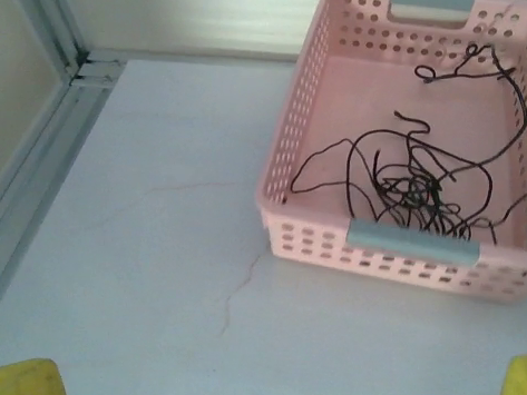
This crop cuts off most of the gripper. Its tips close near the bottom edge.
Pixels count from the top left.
> Does the pink perforated plastic basket at (294, 129) lie left or right of the jaws? Answer in JSON.
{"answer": "right"}
> How far should the end effector advance along its axis to be level with the pink perforated plastic basket at (294, 129)? Answer in inches. Round it. Answer in JSON.
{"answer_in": 12}
